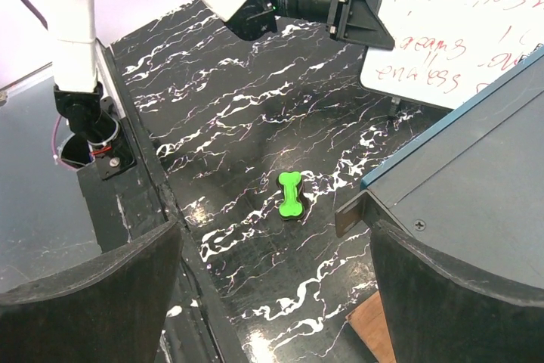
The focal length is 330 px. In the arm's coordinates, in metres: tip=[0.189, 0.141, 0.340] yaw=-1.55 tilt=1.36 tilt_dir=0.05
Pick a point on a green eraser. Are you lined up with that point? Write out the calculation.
Green eraser: at (289, 179)
Going straight down, the gripper lands at: (315, 311)
Error right in the image ≈ -0.025 m
Error up in the image ≈ 0.189 m
Image right, in the arm's axes = (cos(yaw), sin(yaw)) = (cos(-1.55), sin(-1.55)) = (0.021, -1.000)
Image up, in the arm's axes = (-sin(yaw), cos(yaw)) = (1.000, 0.021)
Move = error right · image right + error up · image up = -0.025 · (0.021, -1.000) + 0.189 · (1.000, 0.021) = (0.188, 0.029) m
New position = tip + move = (0.189, 0.141) + (0.188, 0.029) = (0.377, 0.170) m
Distance to move = √(0.188² + 0.029²) = 0.190 m
Lined up (within 0.02 m)? 0.190 ≥ 0.02, so no
